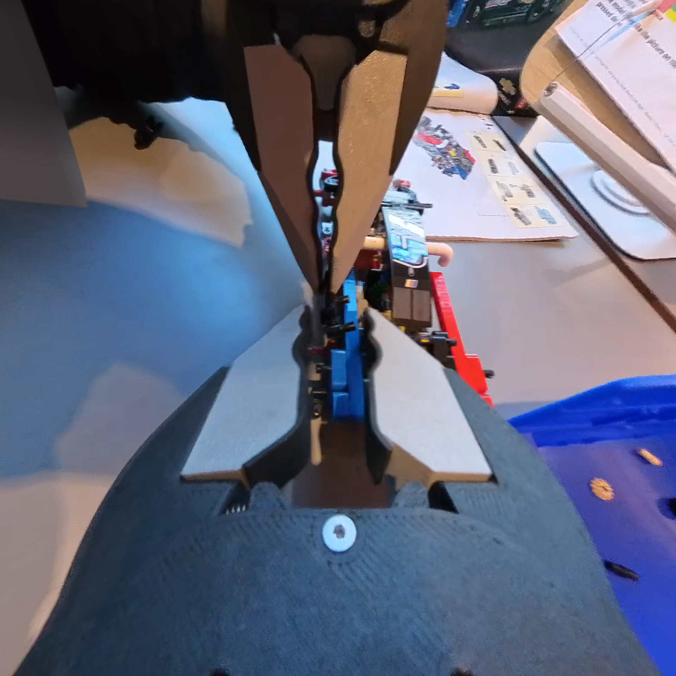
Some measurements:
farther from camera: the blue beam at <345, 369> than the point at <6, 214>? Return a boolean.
False
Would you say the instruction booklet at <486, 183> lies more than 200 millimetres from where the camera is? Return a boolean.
True
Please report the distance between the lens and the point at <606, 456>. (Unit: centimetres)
The camera is 20.1 centimetres from the point at <606, 456>.
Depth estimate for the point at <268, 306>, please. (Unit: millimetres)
Approximately 215 millimetres.
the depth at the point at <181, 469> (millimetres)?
Around 64 millimetres.
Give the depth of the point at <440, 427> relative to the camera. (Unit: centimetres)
Somewhere near 7.4 centimetres.
